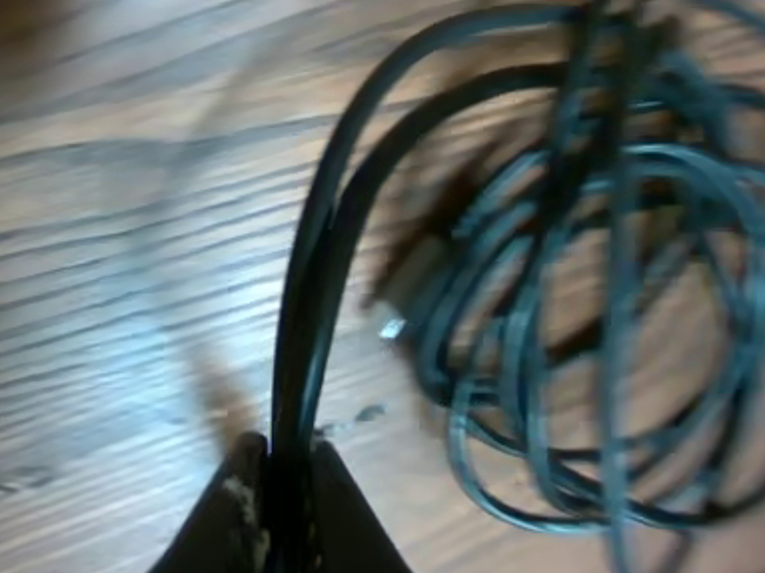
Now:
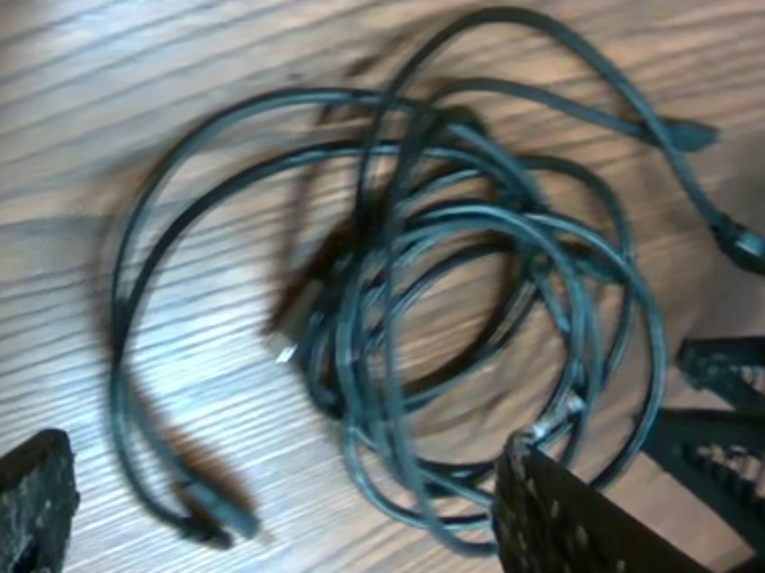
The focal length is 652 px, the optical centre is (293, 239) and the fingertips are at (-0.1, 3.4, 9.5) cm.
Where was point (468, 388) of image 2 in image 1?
[587, 369]
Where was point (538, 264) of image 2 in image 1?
[711, 220]
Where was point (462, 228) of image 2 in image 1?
[634, 173]
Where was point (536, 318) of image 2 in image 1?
[682, 286]
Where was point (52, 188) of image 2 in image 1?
[111, 102]
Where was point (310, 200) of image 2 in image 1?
[443, 130]
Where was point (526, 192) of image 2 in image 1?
[712, 131]
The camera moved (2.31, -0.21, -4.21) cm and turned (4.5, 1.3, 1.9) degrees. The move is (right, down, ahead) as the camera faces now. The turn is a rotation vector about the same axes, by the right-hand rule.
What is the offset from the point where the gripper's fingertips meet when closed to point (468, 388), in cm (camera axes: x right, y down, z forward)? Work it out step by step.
Same point in image 1: (587, 369)
Lens distortion: small
Corrected for the turn = (587, 369) rotated by (-4.5, -1.3, -1.9) degrees = (580, 412)
Parallax in x = 580 - 468 = 112 px
Pixels from centre = 580 - 293 = 287 px
Depth = (focal length * move right - pixels from centre * move ahead) / parallax = (652 * 2.31 - 287 * (-4.21)) / 112 = (1506.12 - (-1208.27)) / 112 = 2714.39 / 112 = 24.2 cm
Right of the camera = (x - centre x) * depth / focal length = (468 - 293) * 24.2 / 652 = 6.5 cm
Down from the camera = (y - centre y) * depth / focal length = (388 - 239) * 24.2 / 652 = 5.5 cm
From the fingertips = (right, down, depth) - fingertips = (6.5, 5.5, 24.2) - (-0.1, 3.4, 9.5) = (6.6, 2.1, 14.7) cm
Between the fingers? no
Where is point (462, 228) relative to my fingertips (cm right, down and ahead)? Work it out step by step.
Same point in image 1: (634, 173)
Lens distortion: small
Corrected for the turn = (634, 173) rotated by (-4.5, -1.3, -1.9) degrees = (612, 214)
Parallax in x = 612 - 462 = 150 px
Pixels from centre = 612 - 293 = 319 px
Depth = (focal length * move right - pixels from centre * move ahead) / parallax = (652 * 2.31 - 319 * (-4.21)) / 150 = (1506.12 - (-1342.99)) / 150 = 2849.11 / 150 = 19.0 cm
Right of the camera = (x - centre x) * depth / focal length = (462 - 293) * 19.0 / 652 = 4.9 cm
Down from the camera = (y - centre y) * depth / focal length = (228 - 239) * 19.0 / 652 = -0.3 cm
From the fingertips = (right, down, depth) - fingertips = (4.9, -0.3, 19.0) - (-0.1, 3.4, 9.5) = (5.0, -3.7, 9.5) cm
Between the fingers? no
